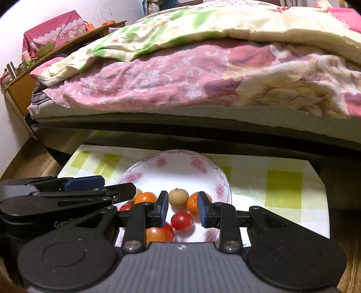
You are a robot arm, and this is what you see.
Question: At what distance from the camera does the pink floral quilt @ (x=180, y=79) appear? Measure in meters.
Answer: 0.199 m

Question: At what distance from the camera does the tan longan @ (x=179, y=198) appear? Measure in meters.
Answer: 0.221 m

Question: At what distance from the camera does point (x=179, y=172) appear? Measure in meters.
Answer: 0.268 m

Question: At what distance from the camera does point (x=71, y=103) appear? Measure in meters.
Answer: 0.309 m

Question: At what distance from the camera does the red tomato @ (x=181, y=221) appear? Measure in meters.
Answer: 0.191 m

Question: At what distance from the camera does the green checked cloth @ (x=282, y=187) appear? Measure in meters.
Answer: 0.207 m

